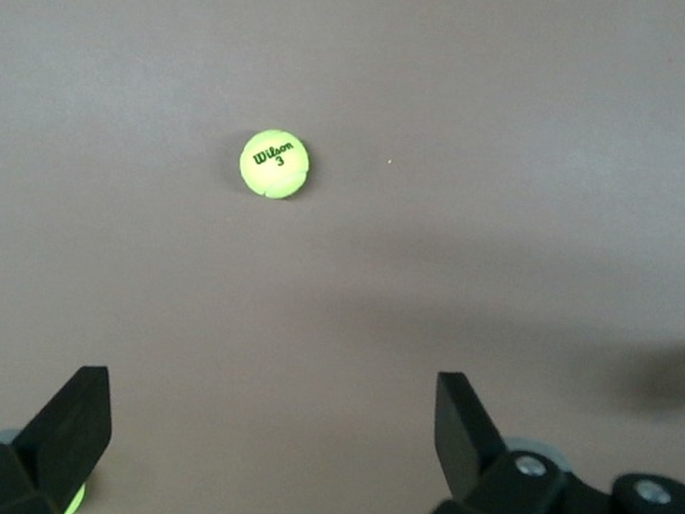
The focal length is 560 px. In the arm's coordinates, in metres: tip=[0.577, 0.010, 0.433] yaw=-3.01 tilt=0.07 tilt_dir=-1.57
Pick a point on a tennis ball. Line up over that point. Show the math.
Tennis ball: at (273, 157)
Where the gripper would land: (296, 243)
Error right in the image: about -0.019 m
Error up in the image: about 0.090 m
Image right, in the arm's axes = (cos(yaw), sin(yaw)) = (cos(-3.01), sin(-3.01)) = (-0.991, -0.131)
Image up, in the arm's axes = (-sin(yaw), cos(yaw)) = (0.131, -0.991)
Move = error right * image right + error up * image up = -0.019 * (-0.991, -0.131) + 0.090 * (0.131, -0.991) = (0.031, -0.087) m
Target = tip + move = (0.577, 0.010) + (0.031, -0.087) = (0.608, -0.077) m
Length of the move = sqrt(0.031^2 + (-0.087)^2) = 0.092 m
Lined up to begin with (within 0.02 m)? 0.092 >= 0.02, so no
